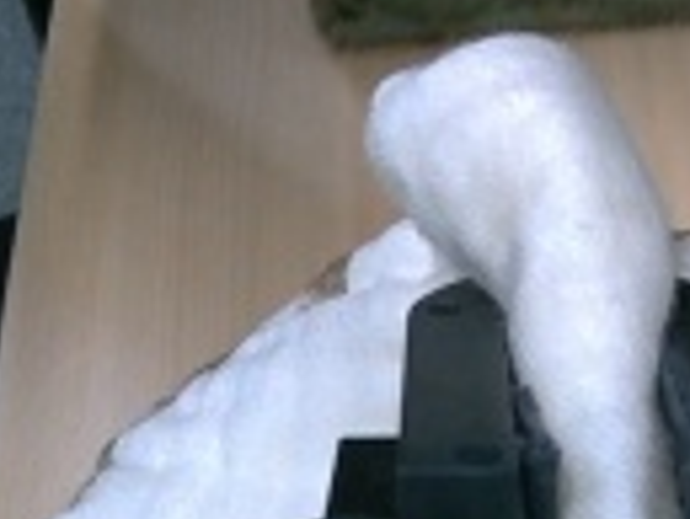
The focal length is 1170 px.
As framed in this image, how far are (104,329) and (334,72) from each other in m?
0.09

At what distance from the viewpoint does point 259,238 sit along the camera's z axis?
28.3 centimetres

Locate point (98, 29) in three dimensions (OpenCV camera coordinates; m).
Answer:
(-0.066, -0.063, 0.327)

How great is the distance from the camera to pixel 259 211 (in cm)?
28.7

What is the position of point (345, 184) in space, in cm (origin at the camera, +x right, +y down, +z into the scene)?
(0.1, -1.8, 28.8)

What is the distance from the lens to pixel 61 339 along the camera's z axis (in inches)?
10.79

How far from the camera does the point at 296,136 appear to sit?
0.979ft

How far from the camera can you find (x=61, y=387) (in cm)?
26.7

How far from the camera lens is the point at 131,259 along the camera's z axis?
28.3 cm

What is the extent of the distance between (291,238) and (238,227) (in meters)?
0.01

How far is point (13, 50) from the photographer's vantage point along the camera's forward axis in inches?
49.59

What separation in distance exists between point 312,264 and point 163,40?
8.6cm

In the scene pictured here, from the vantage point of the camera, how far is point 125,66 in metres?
0.32

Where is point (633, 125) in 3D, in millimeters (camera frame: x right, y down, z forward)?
(73, -34, 287)

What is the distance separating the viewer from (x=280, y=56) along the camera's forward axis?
1.028 feet
